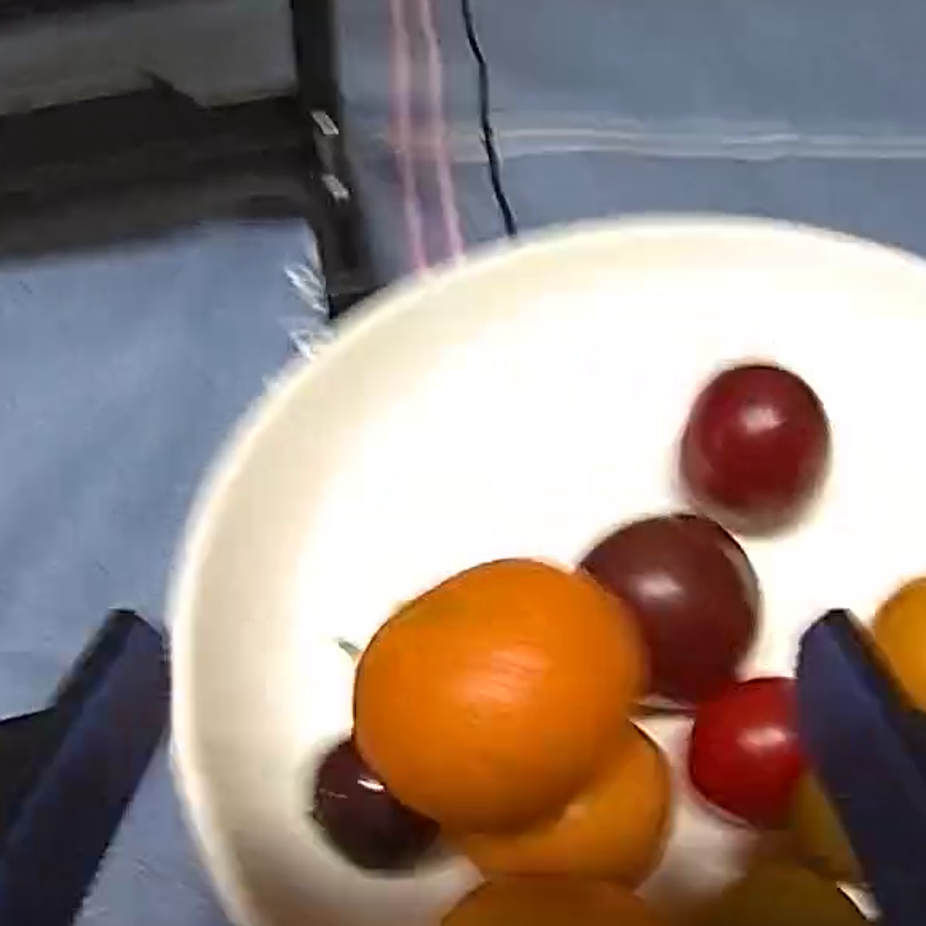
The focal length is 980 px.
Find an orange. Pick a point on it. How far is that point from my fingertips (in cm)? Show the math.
Where the fingertips would meet: pixel (476, 627), depth ≈ 13.1 cm
Orange: pixel (495, 695), depth ≈ 13.7 cm
Ahead = object depth - fingertip depth = 13.7 - 13.1 = 0.6 cm
Right of the fingertips ≈ 0.3 cm
Down from the fingertips ≈ 1.2 cm
Distance = √(ahead² + right² + down²) = √(0.6² + 0.3² + 1.2²) = 1.4 cm
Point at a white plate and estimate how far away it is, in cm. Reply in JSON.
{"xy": [505, 407], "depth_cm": 25.6}
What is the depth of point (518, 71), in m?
0.420
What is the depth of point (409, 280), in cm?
32.1
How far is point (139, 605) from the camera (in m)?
0.221
